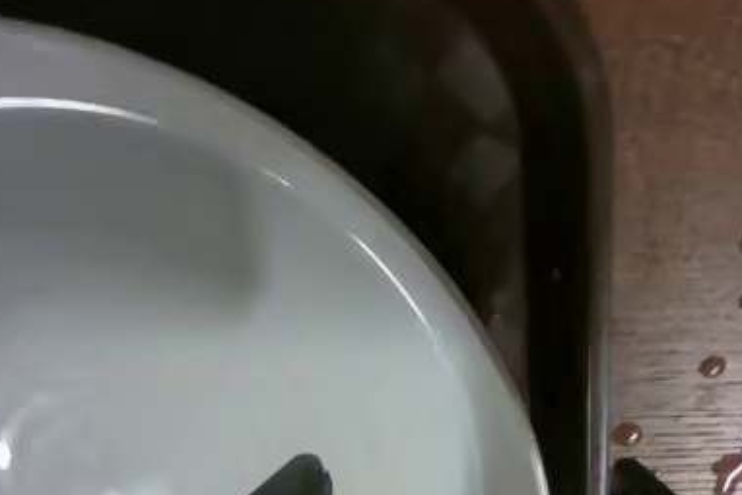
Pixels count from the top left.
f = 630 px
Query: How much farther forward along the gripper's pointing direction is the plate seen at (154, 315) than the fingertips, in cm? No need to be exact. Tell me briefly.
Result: 4 cm from the fingertips.
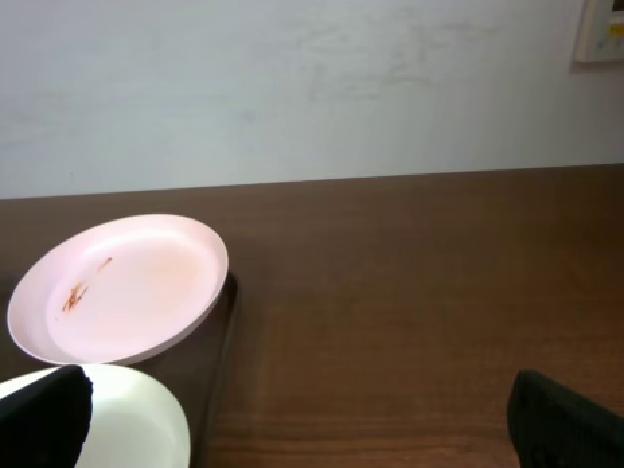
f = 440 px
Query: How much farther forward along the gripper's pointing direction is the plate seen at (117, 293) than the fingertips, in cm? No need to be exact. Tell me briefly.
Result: 27 cm from the fingertips.
